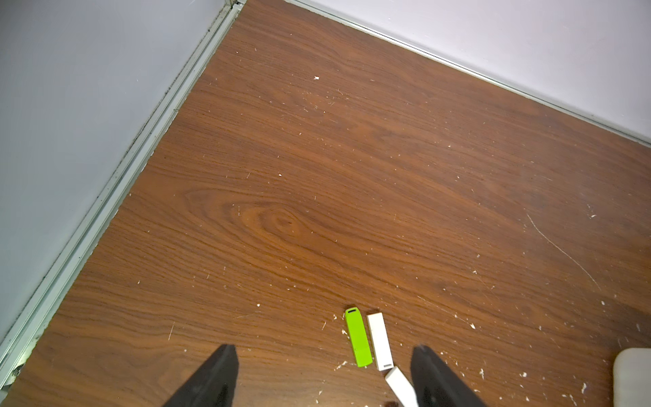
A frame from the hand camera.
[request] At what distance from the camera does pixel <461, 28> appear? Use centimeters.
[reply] 41.2 centimeters
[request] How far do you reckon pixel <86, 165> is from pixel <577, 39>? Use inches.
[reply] 29.3 inches
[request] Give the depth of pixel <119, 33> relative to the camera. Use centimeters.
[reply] 26.6 centimeters
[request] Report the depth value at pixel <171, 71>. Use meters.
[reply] 0.342 meters
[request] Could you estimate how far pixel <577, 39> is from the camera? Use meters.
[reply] 0.380 meters
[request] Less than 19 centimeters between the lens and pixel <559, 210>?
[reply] no
